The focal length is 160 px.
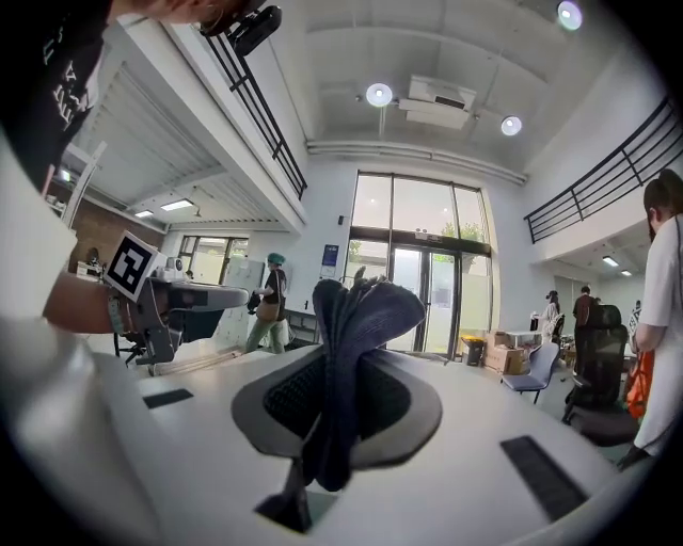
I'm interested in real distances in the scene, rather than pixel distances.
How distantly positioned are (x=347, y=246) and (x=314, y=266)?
2.483 ft

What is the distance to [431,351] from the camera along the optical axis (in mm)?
2811

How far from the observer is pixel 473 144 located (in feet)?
9.883

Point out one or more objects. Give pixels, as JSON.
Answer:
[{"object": "cloth", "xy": [358, 315]}]

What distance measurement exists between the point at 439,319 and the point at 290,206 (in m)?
3.598

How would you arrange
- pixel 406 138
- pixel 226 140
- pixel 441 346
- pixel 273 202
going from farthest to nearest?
pixel 406 138, pixel 441 346, pixel 273 202, pixel 226 140

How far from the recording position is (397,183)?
3.594 metres

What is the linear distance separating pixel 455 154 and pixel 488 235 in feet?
6.725

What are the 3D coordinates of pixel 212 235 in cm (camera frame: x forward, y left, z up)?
(395.7, 377.3, 95.9)

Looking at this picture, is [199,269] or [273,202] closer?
[273,202]

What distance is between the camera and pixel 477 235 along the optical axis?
312.7 centimetres

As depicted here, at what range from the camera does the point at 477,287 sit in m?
2.902

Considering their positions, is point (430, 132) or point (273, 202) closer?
point (273, 202)

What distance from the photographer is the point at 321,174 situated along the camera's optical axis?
361.1 centimetres

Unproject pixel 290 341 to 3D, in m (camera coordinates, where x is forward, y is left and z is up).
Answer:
(2.734, 0.933, -1.350)

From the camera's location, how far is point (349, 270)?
330.4cm

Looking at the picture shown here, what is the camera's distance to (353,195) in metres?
3.408

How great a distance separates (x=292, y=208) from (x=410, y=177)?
2.958 meters
